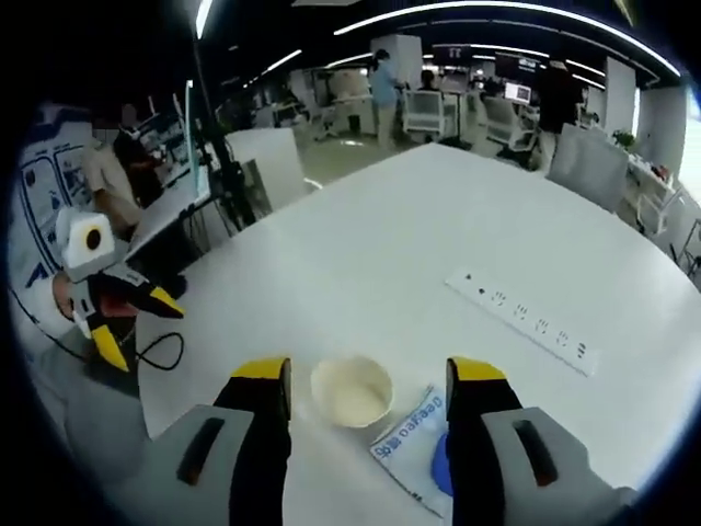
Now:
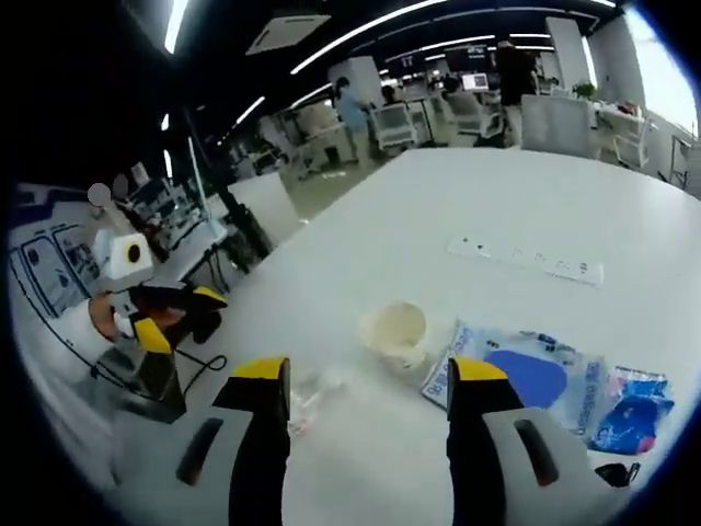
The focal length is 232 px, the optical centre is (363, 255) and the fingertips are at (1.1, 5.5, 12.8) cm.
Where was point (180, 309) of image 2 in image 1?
[136, 307]
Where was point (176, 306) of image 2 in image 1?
[134, 303]
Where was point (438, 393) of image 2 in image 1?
[386, 455]
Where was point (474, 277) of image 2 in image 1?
[464, 330]
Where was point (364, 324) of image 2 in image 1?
[317, 375]
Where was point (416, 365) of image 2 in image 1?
[372, 421]
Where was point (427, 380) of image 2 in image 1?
[378, 440]
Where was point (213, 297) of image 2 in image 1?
[166, 303]
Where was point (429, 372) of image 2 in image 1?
[383, 432]
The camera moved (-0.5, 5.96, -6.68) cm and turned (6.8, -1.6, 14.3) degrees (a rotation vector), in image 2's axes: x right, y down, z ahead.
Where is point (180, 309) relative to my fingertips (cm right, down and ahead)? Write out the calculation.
In image 1: (136, 307)
Lens distortion: too large to triangulate
Depth by eye ≈ 22.6 cm
Right of the camera ≈ -24.0 cm
Down from the camera ≈ 7.1 cm
From the fingertips = (right, down, depth) − fingertips = (-24.0, 7.1, 22.6) − (1.1, 5.5, 12.8) = (-25.1, 1.6, 9.8) cm
Between the fingers? no
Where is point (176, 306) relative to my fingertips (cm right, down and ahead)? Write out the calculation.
In image 1: (134, 303)
Lens distortion: too large to triangulate
Depth by eye ≈ 22.0 cm
Right of the camera ≈ -23.9 cm
Down from the camera ≈ 6.6 cm
From the fingertips = (right, down, depth) − fingertips = (-23.9, 6.6, 22.0) − (1.1, 5.5, 12.8) = (-25.0, 1.1, 9.2) cm
Between the fingers? no
